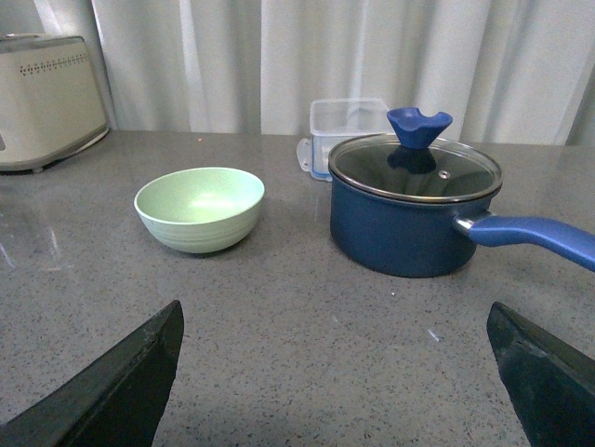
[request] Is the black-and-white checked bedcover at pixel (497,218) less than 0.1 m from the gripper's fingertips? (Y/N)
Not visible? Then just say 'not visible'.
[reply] not visible
